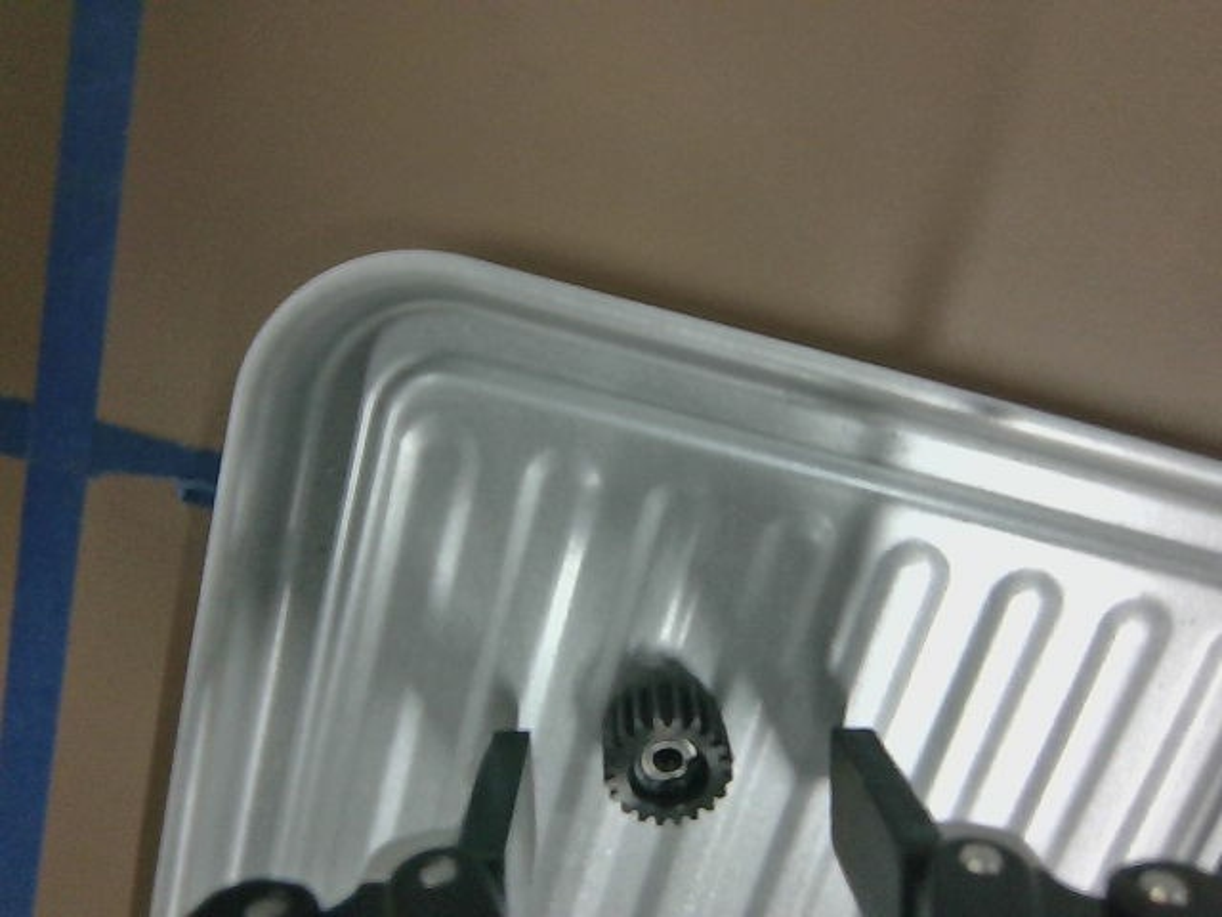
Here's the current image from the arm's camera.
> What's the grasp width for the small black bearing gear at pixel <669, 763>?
0.020 m.
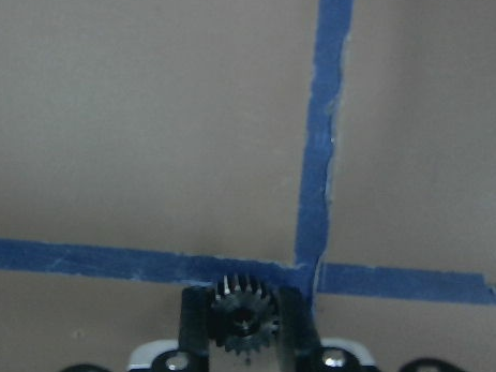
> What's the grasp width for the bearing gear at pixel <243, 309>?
0.019 m.
